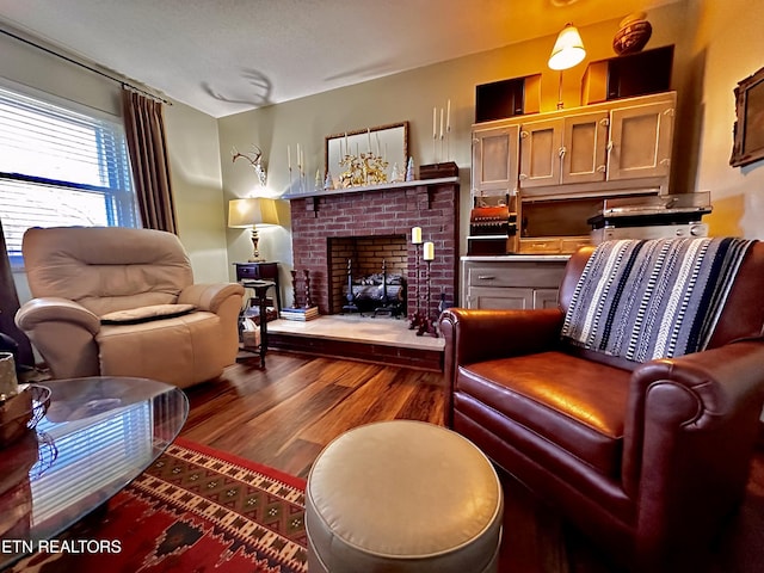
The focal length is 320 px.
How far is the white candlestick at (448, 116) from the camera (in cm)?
270.5
